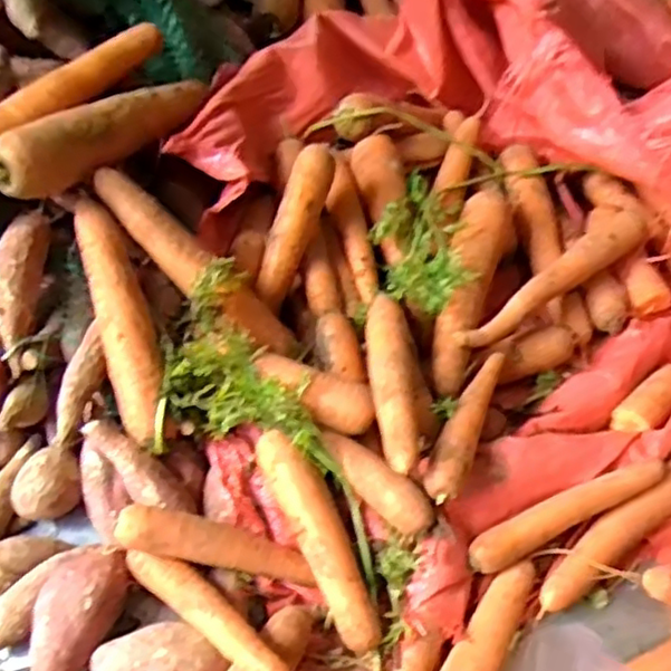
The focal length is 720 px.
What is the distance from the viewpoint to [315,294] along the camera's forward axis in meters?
0.647

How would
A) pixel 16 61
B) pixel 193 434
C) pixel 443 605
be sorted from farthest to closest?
pixel 16 61, pixel 193 434, pixel 443 605

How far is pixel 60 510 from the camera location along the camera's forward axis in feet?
1.829

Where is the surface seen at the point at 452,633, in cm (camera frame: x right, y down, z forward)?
(8.3, 21.1, 49.4)

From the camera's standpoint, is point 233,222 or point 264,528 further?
point 233,222

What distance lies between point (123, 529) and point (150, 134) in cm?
35.6

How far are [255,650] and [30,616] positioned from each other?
0.170 meters

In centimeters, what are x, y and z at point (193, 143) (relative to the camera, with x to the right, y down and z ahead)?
(-12.5, -16.7, 65.5)

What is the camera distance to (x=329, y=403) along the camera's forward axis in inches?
21.93

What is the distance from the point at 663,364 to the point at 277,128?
41.9 cm

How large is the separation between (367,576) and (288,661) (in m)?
0.083

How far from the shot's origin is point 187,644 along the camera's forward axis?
19.12 inches

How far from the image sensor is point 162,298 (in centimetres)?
61.1

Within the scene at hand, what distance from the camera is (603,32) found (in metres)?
0.864

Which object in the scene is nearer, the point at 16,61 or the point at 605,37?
the point at 16,61

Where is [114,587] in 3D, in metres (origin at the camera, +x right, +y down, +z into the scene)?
(-0.160, 0.182, 0.503)

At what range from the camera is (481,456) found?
559 mm

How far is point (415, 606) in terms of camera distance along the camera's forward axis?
1.653 ft

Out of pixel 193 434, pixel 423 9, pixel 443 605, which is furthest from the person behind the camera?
pixel 423 9

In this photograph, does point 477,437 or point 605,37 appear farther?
point 605,37

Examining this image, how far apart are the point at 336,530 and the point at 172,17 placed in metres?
0.509

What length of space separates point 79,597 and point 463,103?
2.076 ft

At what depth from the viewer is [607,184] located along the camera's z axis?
0.766 m
